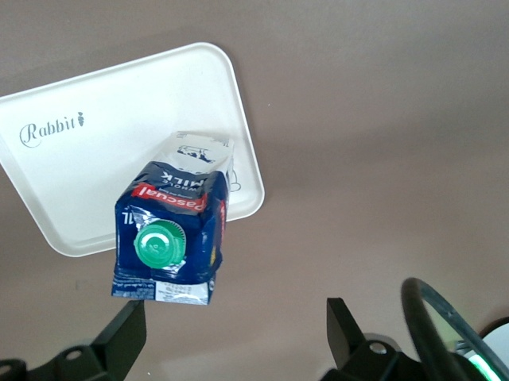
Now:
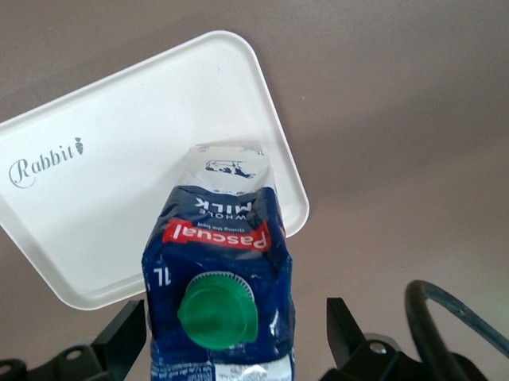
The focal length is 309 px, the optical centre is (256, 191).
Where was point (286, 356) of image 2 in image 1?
[205, 283]
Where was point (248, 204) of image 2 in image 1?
[201, 181]
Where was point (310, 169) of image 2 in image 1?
[269, 164]
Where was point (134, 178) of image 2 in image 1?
[123, 152]
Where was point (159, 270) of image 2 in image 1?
[126, 213]
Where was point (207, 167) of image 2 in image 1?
[178, 150]
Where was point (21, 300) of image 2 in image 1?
[16, 241]
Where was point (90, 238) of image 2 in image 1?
[80, 196]
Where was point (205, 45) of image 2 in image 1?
[193, 52]
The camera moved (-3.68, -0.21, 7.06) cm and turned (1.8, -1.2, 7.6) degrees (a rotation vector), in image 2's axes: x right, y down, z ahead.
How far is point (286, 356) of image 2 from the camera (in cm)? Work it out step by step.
Same point in image 1: (205, 283)
Lens distortion: small
Without the rotation = (205, 283) rotated by (-1.8, 1.2, -7.6) degrees = (224, 299)
Shift in x = 224 - 286 = -62 px
Pixels from centre = 224 - 256 = -32 px
Depth = (focal length * move right - pixels from centre * move ahead) / shift = (309 * (-3.68) - (-32) * 7.06) / (-62) = (-1137.12 - (-225.92)) / (-62) = -911.2 / (-62) = 14.7 cm
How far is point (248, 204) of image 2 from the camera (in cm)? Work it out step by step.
Same point in image 1: (201, 181)
Lens distortion: small
Without the rotation = (201, 181) rotated by (-1.8, 1.2, -7.6) degrees = (207, 198)
Shift in x = 207 - 248 = -41 px
Pixels from centre = 207 - 256 = -49 px
Depth = (focal length * move right - pixels from centre * move ahead) / shift = (309 * (-3.68) - (-49) * 7.06) / (-41) = (-1137.12 - (-345.94)) / (-41) = -791.18 / (-41) = 19.3 cm
